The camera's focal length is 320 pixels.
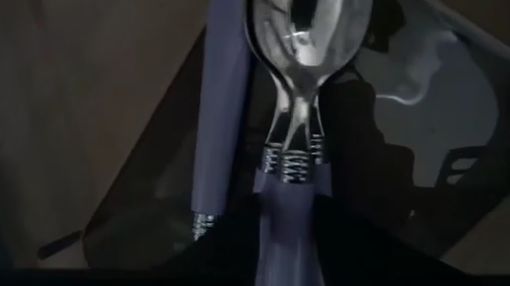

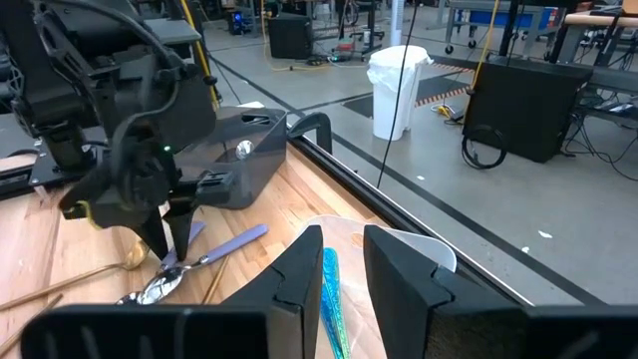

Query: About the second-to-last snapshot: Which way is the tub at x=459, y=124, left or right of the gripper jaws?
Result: right
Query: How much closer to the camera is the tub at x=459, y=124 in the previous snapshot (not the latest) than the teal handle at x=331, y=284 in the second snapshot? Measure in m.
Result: 0.196
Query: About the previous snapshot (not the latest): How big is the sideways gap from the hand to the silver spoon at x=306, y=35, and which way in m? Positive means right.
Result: +0.002
